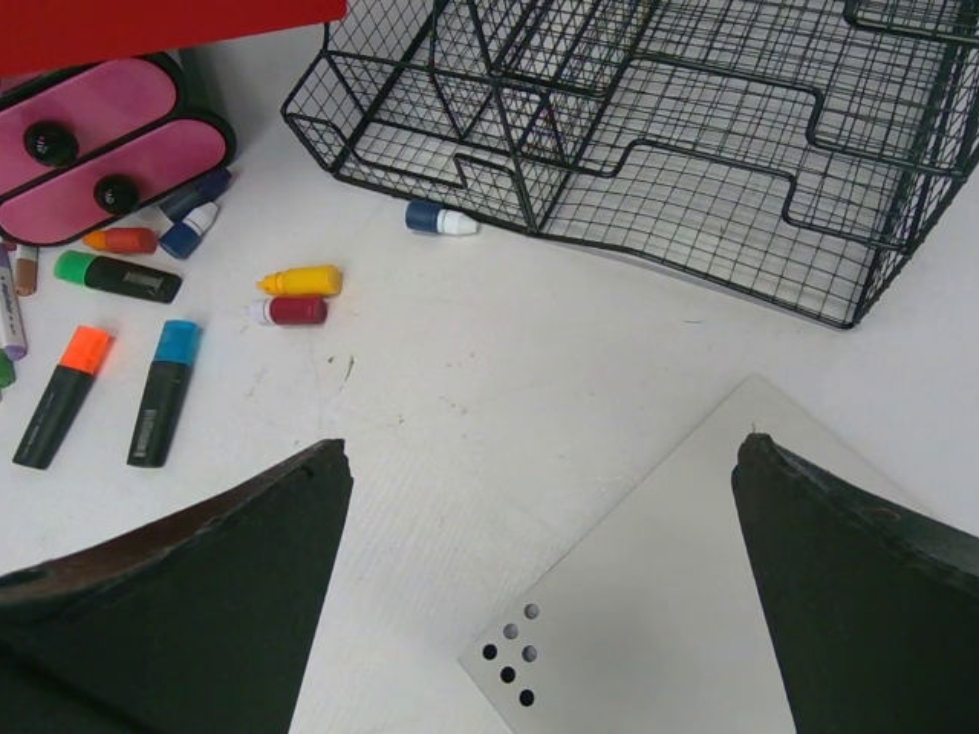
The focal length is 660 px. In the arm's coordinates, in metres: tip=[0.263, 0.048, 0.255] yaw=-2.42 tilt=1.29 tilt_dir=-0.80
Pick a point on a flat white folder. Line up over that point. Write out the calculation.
Flat white folder: at (663, 580)
Spot straight below the gripper: (621, 571)
Gap right in the picture: about 0.022 m
Gap up in the picture: about -0.005 m
Picture right, in the arm's axes = (cos(yaw), sin(yaw)) = (cos(-2.42), sin(-2.42)) = (-0.751, -0.661)
Picture up, in the arm's axes = (-sin(yaw), cos(yaw)) = (0.661, -0.751)
Move = gap right * picture right + gap up * picture up = 0.022 * (-0.751, -0.661) + (-0.005) * (0.661, -0.751) = (-0.020, -0.011) m
New position = tip + move = (0.263, 0.048) + (-0.020, -0.011) = (0.243, 0.037) m
Distance to move = sqrt((-0.020)^2 + (-0.011)^2) = 0.023 m
Lined up already (within 0.02 m)? 0.023 >= 0.02, so no
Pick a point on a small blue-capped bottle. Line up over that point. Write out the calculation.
Small blue-capped bottle: at (441, 219)
Spot straight below the gripper: (621, 571)
Gap right in the picture: about -0.115 m
Gap up in the picture: about 0.243 m
Picture right, in the arm's axes = (cos(yaw), sin(yaw)) = (cos(-2.42), sin(-2.42)) = (-0.751, -0.661)
Picture up, in the arm's axes = (-sin(yaw), cos(yaw)) = (0.661, -0.751)
Move = gap right * picture right + gap up * picture up = -0.115 * (-0.751, -0.661) + 0.243 * (0.661, -0.751) = (0.247, -0.106) m
New position = tip + move = (0.263, 0.048) + (0.247, -0.106) = (0.510, -0.058) m
Distance to move = sqrt(0.247^2 + (-0.106)^2) = 0.269 m
Lined up already (within 0.02 m)? 0.269 >= 0.02, so no
